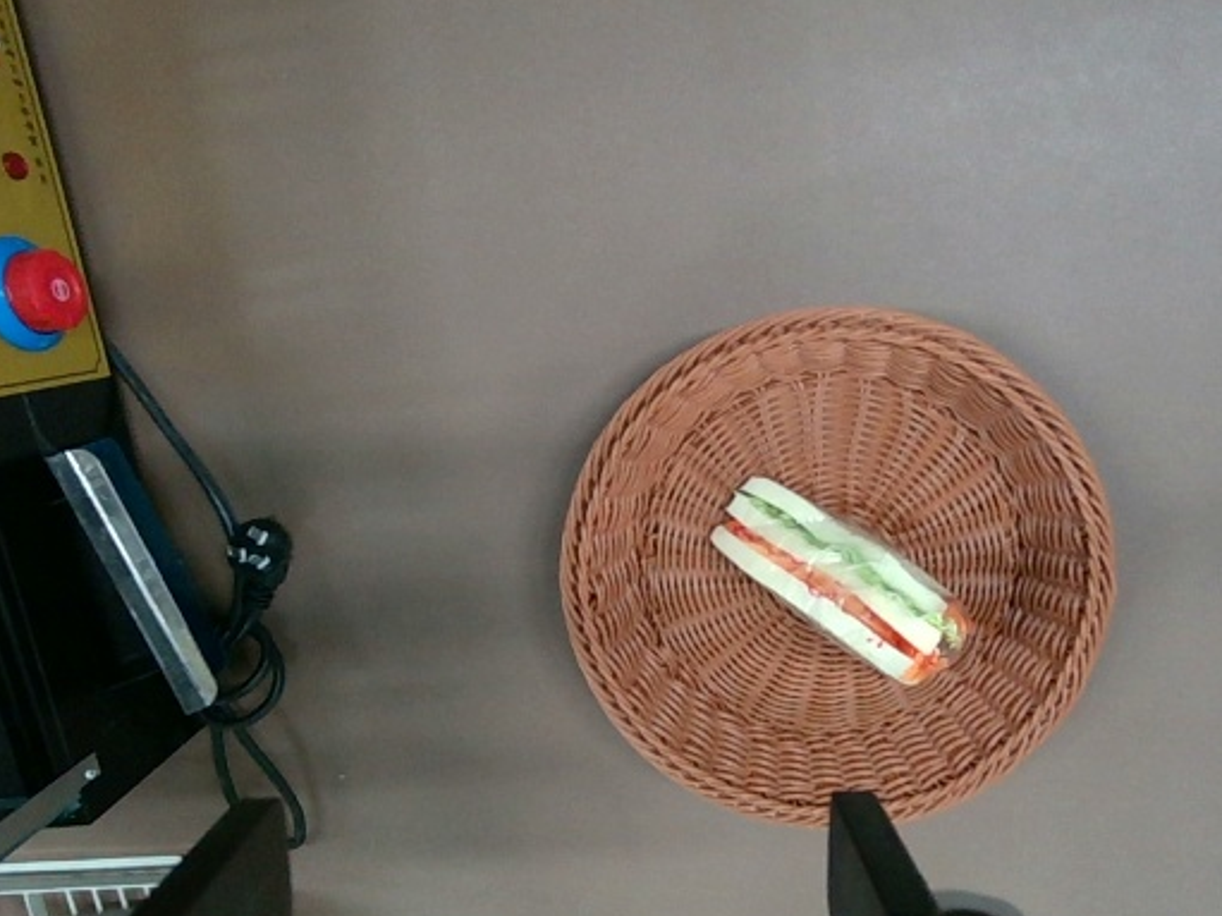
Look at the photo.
Prompt: Along the camera's axes, how far is it from the sandwich at x=847, y=582 to the basket at x=886, y=414 in each of left/right, up/down and forward/back? Give it in mm.
Response: Right: 33 mm, up: 88 mm and forward: 61 mm.

Prompt: Does the sandwich exceed the width that fits between gripper fingers opened to 40 mm? Write 1 for yes and 0 for no.
Response: 1

